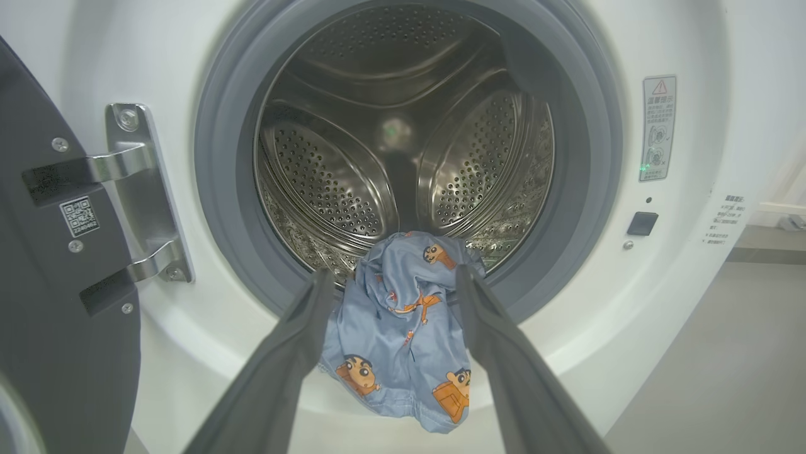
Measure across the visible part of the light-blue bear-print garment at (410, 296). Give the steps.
Actual size ≈ 19.7 cm
Edge pixels: (389, 415), (422, 232)
Size in the image = √((422 - 389)² + (415 - 232)²) = 186 px
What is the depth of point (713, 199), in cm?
23.6
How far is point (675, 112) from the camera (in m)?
0.221
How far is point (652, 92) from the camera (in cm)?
21.4
